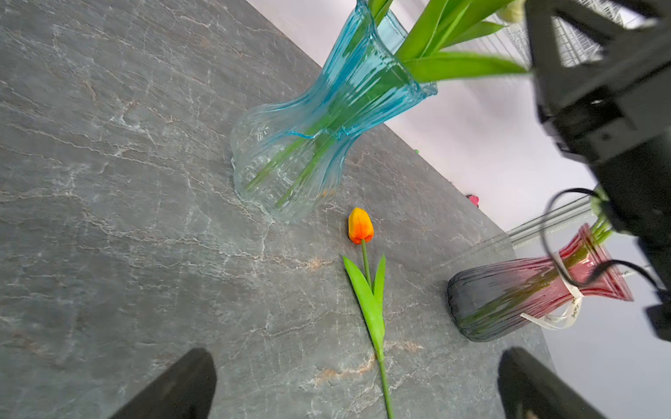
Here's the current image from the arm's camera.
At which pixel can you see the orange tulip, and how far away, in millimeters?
column 360, row 226, 376 mm
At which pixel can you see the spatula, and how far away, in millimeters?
Can't see any spatula
